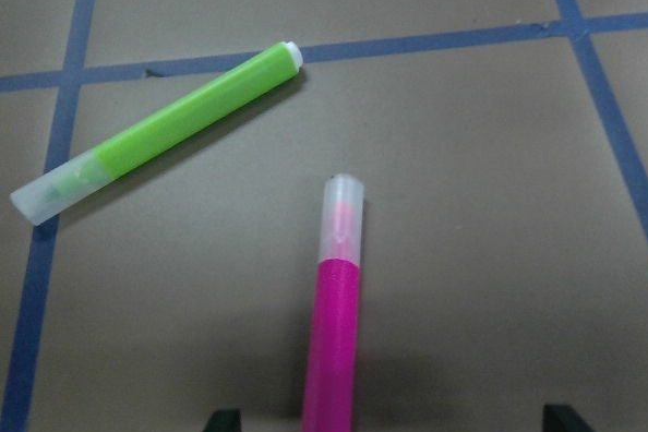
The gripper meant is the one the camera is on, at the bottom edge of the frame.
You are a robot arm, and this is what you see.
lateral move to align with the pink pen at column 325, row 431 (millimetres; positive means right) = -20
